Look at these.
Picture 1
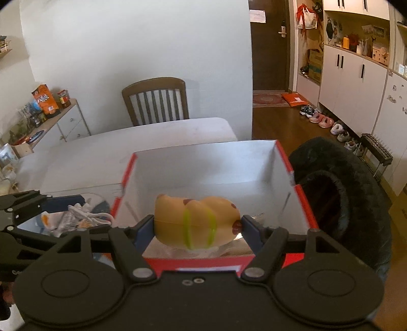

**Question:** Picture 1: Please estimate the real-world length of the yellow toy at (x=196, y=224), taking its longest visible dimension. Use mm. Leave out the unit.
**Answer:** 56

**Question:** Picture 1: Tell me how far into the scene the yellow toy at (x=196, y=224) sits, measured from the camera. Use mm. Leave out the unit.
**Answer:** 119

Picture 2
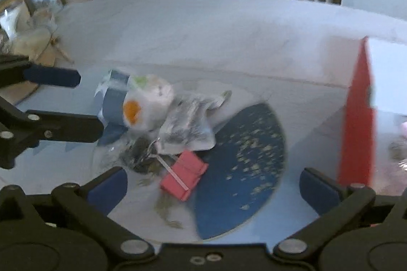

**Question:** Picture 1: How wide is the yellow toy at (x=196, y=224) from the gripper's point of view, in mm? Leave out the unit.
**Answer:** 34

